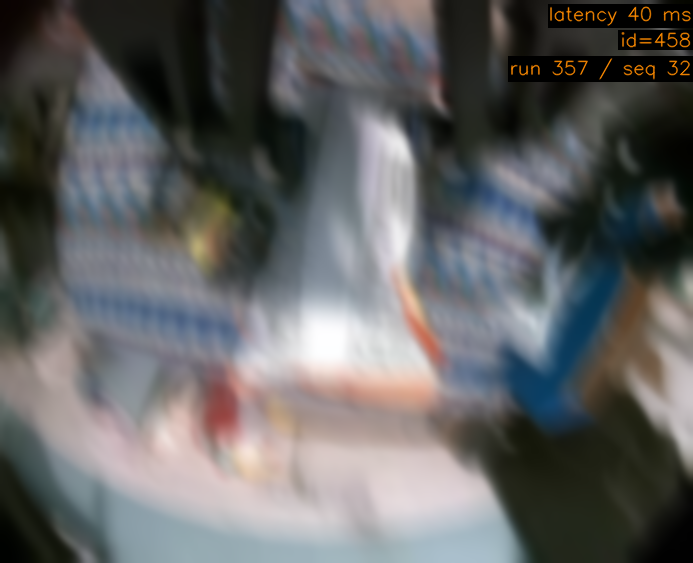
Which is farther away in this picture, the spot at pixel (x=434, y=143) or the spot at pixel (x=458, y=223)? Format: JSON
{"answer": "spot at pixel (x=458, y=223)"}

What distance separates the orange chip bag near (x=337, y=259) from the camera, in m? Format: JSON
{"answer_m": 0.071}

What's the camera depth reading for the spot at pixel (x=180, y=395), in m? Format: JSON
{"answer_m": 0.586}

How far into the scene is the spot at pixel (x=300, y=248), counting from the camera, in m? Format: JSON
{"answer_m": 0.074}

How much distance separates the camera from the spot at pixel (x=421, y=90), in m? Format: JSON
{"answer_m": 0.075}

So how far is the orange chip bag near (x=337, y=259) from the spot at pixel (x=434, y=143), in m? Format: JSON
{"answer_m": 0.045}

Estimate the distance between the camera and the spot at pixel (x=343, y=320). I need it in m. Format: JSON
{"answer_m": 0.074}

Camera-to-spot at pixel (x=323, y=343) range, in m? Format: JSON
{"answer_m": 0.076}

